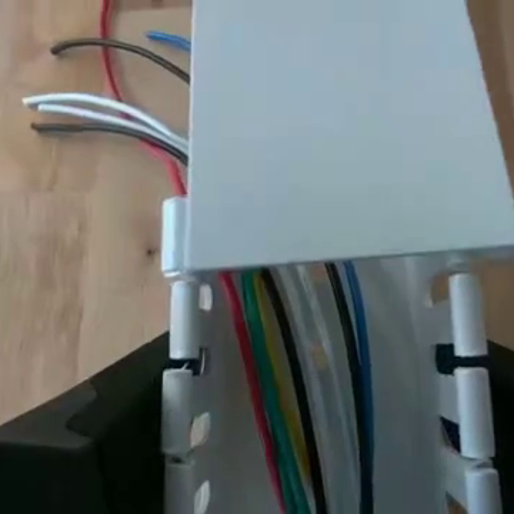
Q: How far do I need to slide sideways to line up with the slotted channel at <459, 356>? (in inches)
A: Right: 0.9 inches.
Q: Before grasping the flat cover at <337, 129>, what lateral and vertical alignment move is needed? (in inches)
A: Right: 0.1 inches / up: 1.9 inches.
